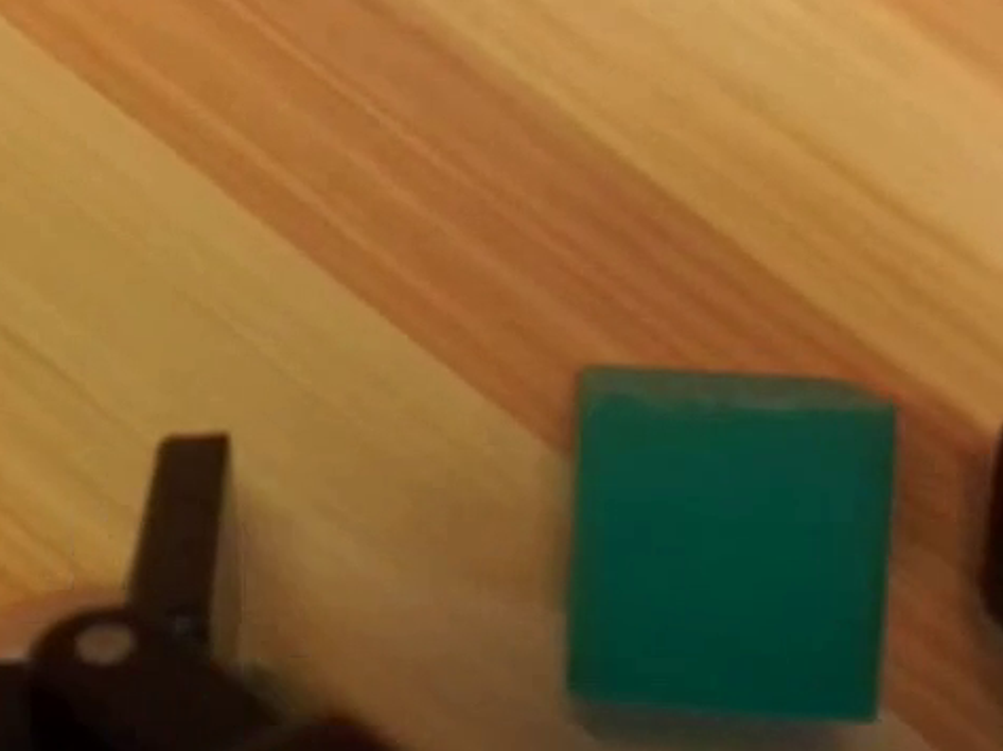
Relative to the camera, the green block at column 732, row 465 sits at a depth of 17 centimeters.
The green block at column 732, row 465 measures 3 centimeters across.
